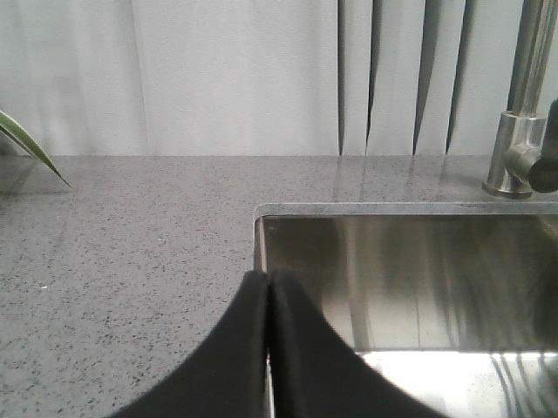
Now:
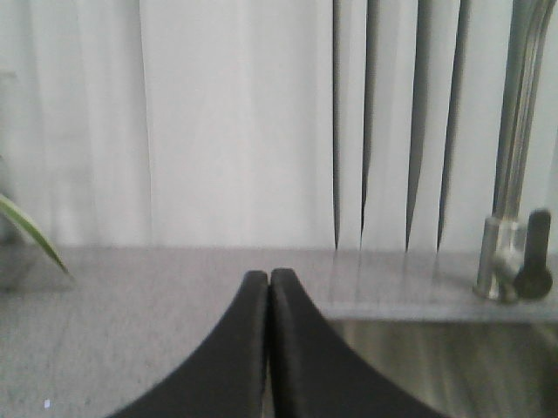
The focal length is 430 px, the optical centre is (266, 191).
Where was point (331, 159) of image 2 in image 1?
[336, 56]
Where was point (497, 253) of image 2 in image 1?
[511, 149]
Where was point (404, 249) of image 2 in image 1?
[411, 153]
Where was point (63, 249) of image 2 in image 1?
[57, 157]
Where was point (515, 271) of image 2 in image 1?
[530, 163]
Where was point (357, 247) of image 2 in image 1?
[362, 153]
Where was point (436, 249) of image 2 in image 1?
[445, 152]
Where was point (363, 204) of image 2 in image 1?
[369, 106]
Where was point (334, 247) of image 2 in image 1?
[338, 153]
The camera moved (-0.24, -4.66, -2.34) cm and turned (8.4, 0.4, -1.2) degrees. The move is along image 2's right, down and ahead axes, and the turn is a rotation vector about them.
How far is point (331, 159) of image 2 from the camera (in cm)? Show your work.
Match in image 1: (336, 56)
Lens distortion: small
Without the rotation = (336, 56) rotated by (-8.4, -0.4, 1.2) degrees = (333, 124)
Disparity in y = 124 − 159 = -35 px
Pixels from centre = 124 − 191 = -67 px
Depth = (focal length × move down − pixels from centre × move ahead) / disparity = (430 × (-4.66) − (-67) × (-2.34)) / (-35) = (-2003.8 − 156.78) / (-35) = -2160.58 / (-35) = 61.7 cm
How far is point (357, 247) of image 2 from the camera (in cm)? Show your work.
Match in image 1: (362, 153)
Lens distortion: small
Without the rotation = (362, 153) rotated by (-8.4, -0.4, 1.2) degrees = (359, 218)
Disparity in y = 218 − 247 = -29 px
Pixels from centre = 218 − 191 = 27 px
Depth = (focal length × move down − pixels from centre × move ahead) / disparity = (430 × (-4.66) − 27 × (-2.34)) / (-29) = (-2003.8 − (-63.18)) / (-29) = -1940.62 / (-29) = 66.9 cm
